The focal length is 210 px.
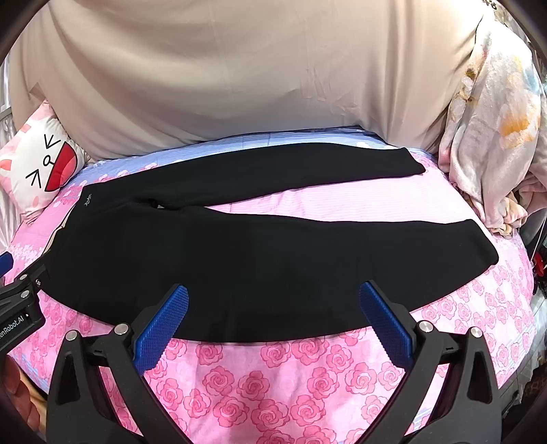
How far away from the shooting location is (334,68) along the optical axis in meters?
0.35

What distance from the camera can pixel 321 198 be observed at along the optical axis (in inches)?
13.11

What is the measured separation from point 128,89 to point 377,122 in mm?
603

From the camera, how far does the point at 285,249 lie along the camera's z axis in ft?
0.87

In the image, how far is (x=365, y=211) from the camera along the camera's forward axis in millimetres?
312

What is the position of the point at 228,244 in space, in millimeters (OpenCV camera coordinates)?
(-58, 26, 271)

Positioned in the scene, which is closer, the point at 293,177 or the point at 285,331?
the point at 285,331

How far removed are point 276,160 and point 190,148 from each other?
23.7cm

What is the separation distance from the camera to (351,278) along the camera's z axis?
9.38 inches

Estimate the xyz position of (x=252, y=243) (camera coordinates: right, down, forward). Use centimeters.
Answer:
(-2.7, 2.5, 27.1)

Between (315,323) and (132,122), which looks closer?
(315,323)

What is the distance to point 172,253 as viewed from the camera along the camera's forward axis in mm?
262

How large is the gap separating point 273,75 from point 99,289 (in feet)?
1.67

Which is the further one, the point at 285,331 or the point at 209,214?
the point at 209,214

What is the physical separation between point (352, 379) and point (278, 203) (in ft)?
0.86

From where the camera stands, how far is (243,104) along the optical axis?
42.7cm

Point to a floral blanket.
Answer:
(492, 129)

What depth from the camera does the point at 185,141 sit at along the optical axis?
1.594 ft
